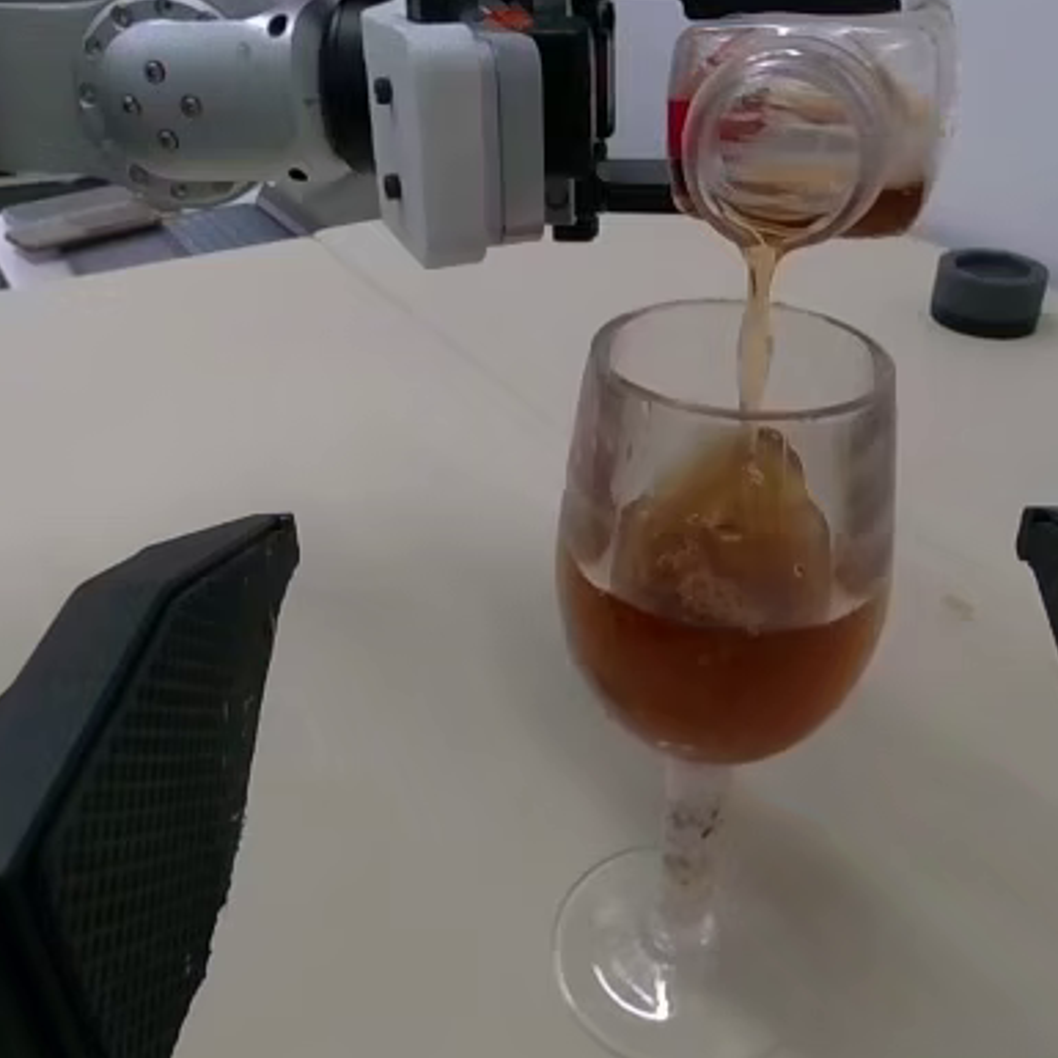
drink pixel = 729,660
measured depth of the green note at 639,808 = no green note in this image
